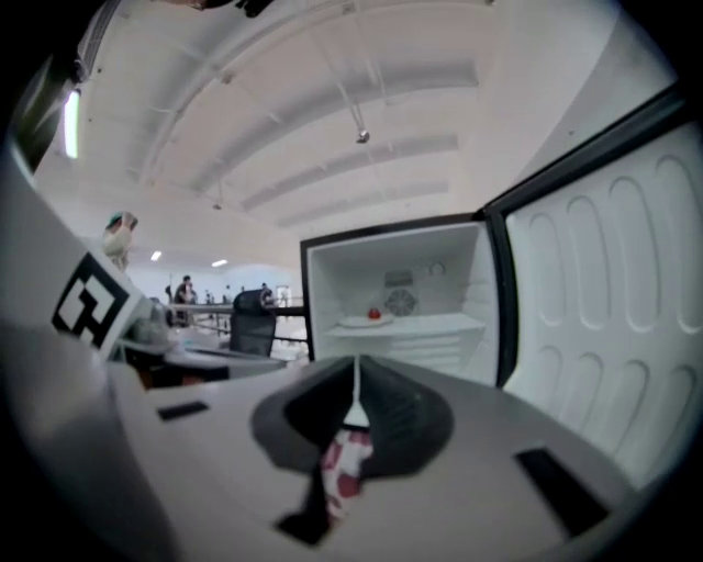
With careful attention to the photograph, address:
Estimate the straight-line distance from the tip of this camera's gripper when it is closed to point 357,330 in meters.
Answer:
0.27

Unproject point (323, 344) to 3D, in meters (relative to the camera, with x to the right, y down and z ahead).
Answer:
(-0.074, 0.158, 0.366)

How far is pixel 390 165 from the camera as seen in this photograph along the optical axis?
2.90 meters

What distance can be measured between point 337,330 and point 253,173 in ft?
12.04

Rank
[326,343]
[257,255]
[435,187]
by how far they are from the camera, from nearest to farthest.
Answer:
[326,343]
[435,187]
[257,255]

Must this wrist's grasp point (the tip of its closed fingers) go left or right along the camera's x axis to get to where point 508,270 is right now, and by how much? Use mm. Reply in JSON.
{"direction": "right", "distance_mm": 239}

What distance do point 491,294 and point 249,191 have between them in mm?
4282

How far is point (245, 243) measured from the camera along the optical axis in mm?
4537

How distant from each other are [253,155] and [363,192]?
242.7cm

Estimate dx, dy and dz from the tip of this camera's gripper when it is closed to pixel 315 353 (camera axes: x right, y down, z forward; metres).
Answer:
(-0.081, 0.120, 0.236)

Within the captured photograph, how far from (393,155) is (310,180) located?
69.03 inches

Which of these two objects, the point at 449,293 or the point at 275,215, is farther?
the point at 275,215

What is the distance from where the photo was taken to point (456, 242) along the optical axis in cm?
33.2

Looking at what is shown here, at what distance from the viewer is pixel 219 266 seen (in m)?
4.81

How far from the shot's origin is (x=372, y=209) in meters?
4.18

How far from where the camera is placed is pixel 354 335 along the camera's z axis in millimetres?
347

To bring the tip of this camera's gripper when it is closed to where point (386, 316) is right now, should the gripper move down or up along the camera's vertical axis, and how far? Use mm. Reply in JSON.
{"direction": "down", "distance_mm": 63}

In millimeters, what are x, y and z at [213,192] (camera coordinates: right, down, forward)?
(-3153, -1874, 2767)

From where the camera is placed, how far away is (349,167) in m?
2.89

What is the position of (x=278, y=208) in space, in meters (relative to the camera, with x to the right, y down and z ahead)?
(-1.959, -1.753, 3.810)

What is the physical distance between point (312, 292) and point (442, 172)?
4096mm

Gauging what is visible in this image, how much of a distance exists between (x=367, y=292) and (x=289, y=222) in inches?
189.36

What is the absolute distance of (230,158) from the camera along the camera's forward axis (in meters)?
2.12

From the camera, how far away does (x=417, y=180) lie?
3.29m

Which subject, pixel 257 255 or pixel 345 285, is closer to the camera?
pixel 345 285

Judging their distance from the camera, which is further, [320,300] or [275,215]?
[275,215]

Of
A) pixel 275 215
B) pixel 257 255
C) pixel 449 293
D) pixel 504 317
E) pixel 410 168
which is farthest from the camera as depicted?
pixel 257 255
